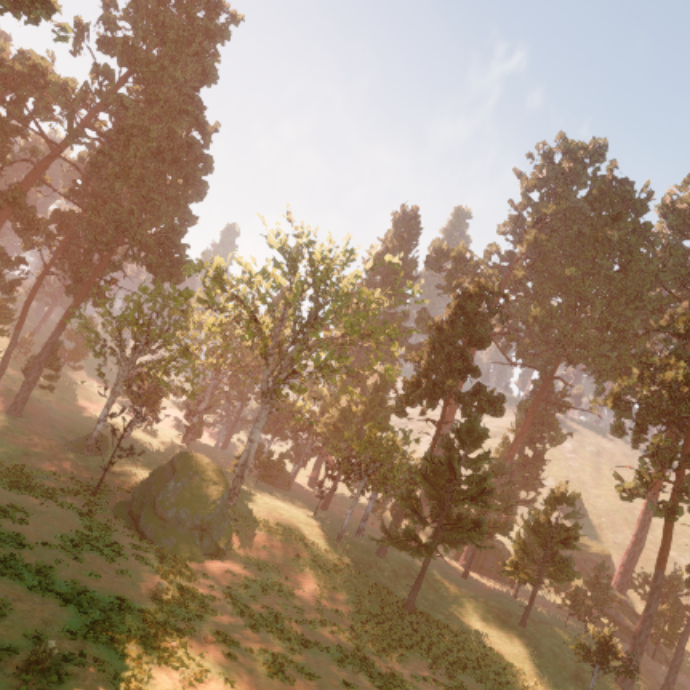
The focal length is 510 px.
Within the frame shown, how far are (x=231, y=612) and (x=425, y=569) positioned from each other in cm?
1467

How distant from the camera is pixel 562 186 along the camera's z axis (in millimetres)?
64128

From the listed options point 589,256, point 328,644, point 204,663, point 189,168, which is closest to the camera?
point 204,663

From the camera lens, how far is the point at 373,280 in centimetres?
7130

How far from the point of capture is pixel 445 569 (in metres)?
46.6

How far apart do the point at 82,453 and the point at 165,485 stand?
34.2ft

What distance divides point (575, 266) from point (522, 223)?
13.2 meters

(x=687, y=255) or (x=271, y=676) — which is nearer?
(x=271, y=676)

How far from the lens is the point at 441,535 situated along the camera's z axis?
36.3m

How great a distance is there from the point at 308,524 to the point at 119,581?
19.5m

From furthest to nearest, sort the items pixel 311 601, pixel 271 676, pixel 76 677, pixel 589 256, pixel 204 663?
pixel 589 256
pixel 311 601
pixel 271 676
pixel 204 663
pixel 76 677

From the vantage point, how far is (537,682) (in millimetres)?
31353

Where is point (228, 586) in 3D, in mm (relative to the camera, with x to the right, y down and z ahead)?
(-6366, 13382, 28025)

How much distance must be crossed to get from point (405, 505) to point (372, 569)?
681 centimetres

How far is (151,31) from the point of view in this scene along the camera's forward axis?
4207cm

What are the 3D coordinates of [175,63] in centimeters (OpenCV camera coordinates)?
(-1333, -2224, 4233)

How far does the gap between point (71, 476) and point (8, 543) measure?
1434cm

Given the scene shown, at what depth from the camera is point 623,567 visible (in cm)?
5276

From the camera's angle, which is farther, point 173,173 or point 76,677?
point 173,173

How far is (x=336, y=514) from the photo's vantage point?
5256 centimetres

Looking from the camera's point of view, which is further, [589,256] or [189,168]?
[589,256]

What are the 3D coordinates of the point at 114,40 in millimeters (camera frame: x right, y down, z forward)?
(-17749, -23482, 41691)

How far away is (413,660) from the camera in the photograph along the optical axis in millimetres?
28533
